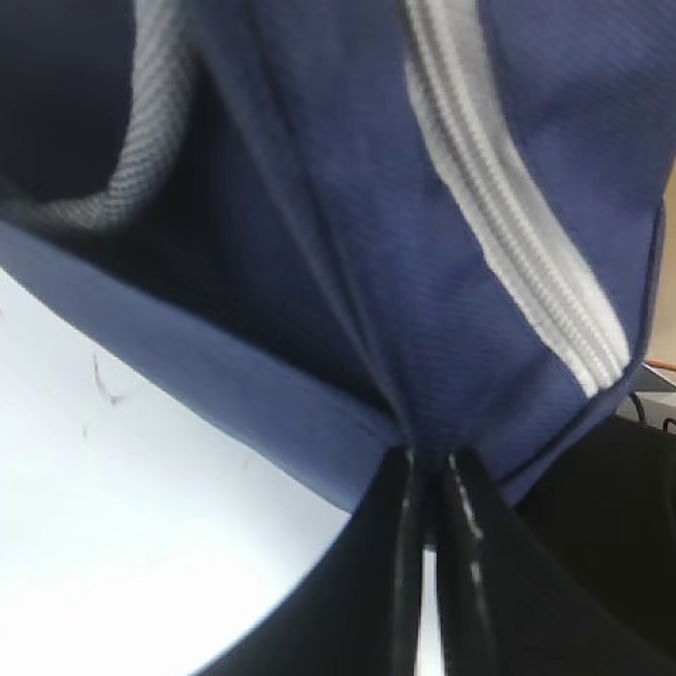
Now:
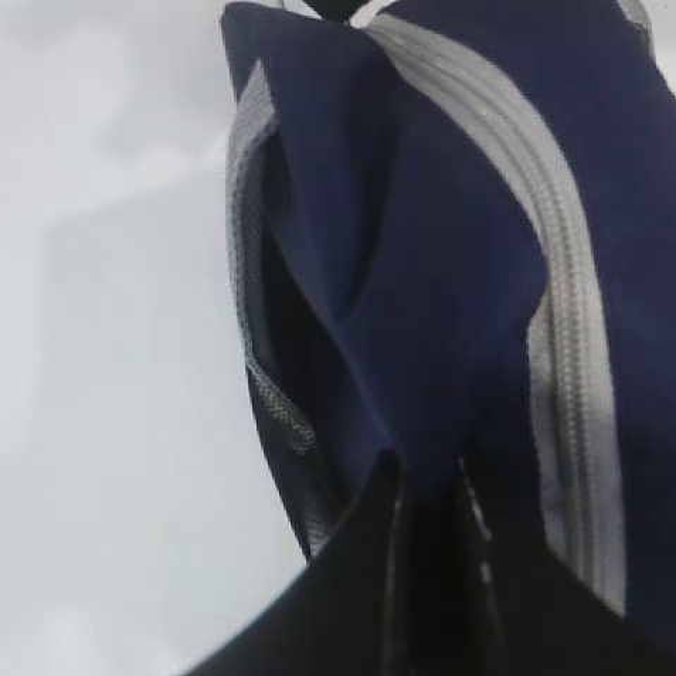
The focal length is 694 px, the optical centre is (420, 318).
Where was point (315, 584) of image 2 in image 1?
on the gripper
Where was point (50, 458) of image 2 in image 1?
out of view
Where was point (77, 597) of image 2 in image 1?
out of view
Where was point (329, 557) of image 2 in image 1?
on the gripper
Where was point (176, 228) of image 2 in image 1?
out of view
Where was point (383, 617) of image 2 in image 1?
on the gripper
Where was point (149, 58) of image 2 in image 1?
out of view
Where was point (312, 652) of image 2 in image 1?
on the gripper
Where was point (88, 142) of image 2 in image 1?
out of view
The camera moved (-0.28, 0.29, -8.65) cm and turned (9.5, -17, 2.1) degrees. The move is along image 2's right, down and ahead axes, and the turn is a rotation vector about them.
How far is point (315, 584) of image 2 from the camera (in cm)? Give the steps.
Same point in image 1: it moves with the camera, so can't triangulate
Estimated depth ≈ 7.7 cm
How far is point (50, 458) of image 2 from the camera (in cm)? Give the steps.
Same point in image 1: out of view, so can't triangulate
Estimated depth ≈ 39.3 cm
